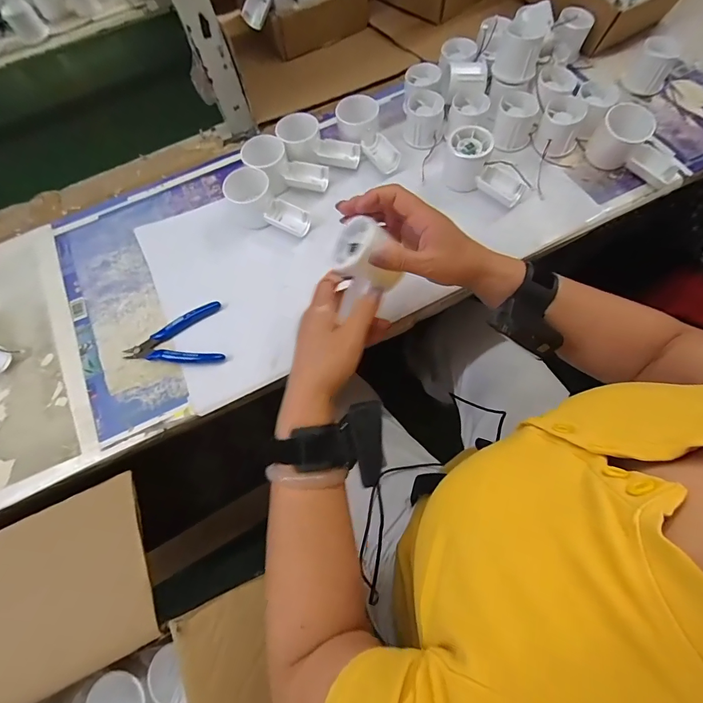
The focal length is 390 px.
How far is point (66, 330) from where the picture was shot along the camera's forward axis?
49.0 cm

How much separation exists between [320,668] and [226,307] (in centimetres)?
37.5

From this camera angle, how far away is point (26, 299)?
51.3 centimetres

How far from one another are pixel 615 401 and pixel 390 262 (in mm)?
206

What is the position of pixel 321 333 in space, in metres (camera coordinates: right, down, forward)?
(-0.025, -0.016, 0.329)

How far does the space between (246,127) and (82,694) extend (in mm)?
725

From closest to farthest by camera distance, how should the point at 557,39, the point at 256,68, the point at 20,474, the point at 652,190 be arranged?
the point at 20,474
the point at 652,190
the point at 557,39
the point at 256,68

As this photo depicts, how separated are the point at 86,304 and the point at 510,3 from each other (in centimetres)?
84.6

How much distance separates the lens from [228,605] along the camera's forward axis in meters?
0.360

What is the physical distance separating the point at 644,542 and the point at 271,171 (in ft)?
1.752

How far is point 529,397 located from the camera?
58.3 cm

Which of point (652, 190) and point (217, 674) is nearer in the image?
point (217, 674)

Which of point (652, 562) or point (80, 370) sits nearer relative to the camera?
point (652, 562)

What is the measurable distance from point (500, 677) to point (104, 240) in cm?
62.9

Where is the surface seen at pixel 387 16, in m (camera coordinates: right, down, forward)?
(0.064, -0.596, 0.678)

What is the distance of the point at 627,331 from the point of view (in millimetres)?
377

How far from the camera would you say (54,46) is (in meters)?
0.771

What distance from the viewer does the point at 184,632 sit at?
0.340 meters

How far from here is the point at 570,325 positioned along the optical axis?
0.395 metres

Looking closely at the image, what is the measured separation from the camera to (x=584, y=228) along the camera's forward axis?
486 mm

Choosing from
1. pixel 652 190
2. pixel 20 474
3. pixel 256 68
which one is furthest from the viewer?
pixel 256 68

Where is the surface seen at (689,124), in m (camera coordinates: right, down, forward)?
(0.471, -0.317, 0.530)

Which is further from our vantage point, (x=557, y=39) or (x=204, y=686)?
(x=557, y=39)
